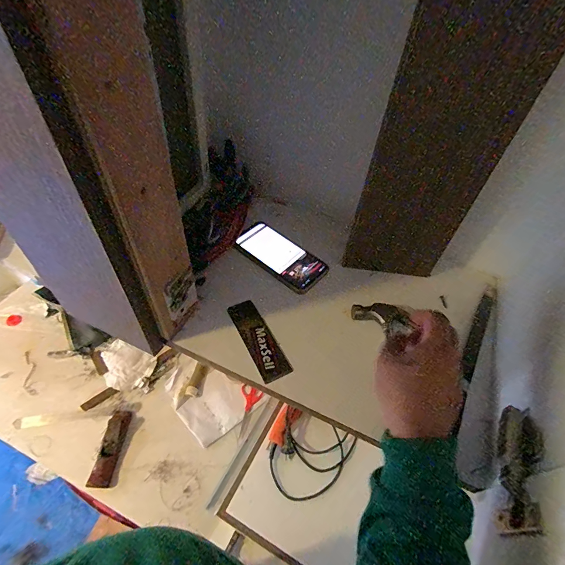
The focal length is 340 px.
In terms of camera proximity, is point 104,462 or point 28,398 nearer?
point 104,462

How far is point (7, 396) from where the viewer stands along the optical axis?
1008 mm

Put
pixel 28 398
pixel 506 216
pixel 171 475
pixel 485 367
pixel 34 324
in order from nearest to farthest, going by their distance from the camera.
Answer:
1. pixel 485 367
2. pixel 506 216
3. pixel 171 475
4. pixel 28 398
5. pixel 34 324

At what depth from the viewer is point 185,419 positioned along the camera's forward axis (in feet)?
3.255

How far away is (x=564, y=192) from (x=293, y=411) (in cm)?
77.8

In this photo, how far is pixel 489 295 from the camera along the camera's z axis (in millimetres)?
549

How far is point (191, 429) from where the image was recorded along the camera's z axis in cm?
97.4

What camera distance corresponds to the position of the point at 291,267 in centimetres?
57.4

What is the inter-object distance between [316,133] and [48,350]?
3.500 feet

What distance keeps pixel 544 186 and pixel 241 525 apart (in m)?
0.922

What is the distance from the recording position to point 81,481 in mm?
888

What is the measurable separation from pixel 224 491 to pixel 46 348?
28.59 inches

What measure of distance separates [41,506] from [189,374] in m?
1.264

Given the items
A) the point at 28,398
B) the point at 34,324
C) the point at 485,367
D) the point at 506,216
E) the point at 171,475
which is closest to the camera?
the point at 485,367

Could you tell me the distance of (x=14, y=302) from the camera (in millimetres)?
1193

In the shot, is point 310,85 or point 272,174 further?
point 272,174

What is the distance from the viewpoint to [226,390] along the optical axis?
3.453 ft

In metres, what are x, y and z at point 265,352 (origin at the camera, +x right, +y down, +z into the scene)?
(-0.024, 0.099, 0.481)

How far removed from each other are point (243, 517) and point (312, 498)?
173 mm

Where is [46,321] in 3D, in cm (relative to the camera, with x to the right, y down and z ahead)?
(-78.0, 12.9, 113.0)

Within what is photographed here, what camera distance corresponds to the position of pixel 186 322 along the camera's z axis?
494 millimetres

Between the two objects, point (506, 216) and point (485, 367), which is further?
point (506, 216)

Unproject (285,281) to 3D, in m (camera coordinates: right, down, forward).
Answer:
(0.004, -0.001, 0.556)
